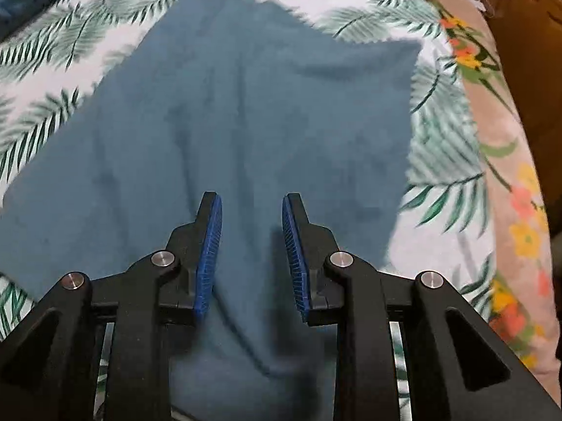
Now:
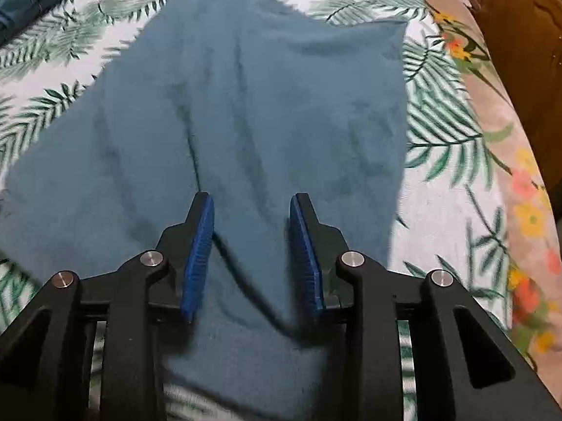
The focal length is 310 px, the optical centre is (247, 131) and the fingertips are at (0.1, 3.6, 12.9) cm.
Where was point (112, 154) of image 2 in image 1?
[107, 177]
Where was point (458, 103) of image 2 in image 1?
[463, 138]
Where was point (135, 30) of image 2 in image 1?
[139, 32]
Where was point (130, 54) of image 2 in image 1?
[130, 64]
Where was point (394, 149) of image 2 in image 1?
[392, 190]
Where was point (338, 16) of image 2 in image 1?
[349, 30]
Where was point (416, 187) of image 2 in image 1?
[410, 231]
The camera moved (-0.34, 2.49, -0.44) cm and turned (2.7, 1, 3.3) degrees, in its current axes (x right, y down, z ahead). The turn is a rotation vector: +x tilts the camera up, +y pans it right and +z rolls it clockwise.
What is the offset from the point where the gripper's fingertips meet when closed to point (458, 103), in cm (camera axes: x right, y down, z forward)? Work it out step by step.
In image 1: (463, 138)
Lens distortion: too large to triangulate
Depth ≈ 18.9 cm
Right of the camera ≈ 15.6 cm
Down from the camera ≈ -2.0 cm
Offset = (right, down, depth) - fingertips = (15.6, -2.0, 18.9) - (0.1, 3.6, 12.9) = (15.5, -5.6, 6.0) cm
Would the fingertips close on that exact spot? no
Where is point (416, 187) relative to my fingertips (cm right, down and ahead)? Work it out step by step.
In image 1: (410, 231)
Lens distortion: too large to triangulate
Depth ≈ 14.6 cm
Right of the camera ≈ 9.0 cm
Down from the camera ≈ 3.0 cm
Offset = (right, down, depth) - fingertips = (9.0, 3.0, 14.6) - (0.1, 3.6, 12.9) = (8.9, -0.6, 1.7) cm
Would the fingertips close on that exact spot? no
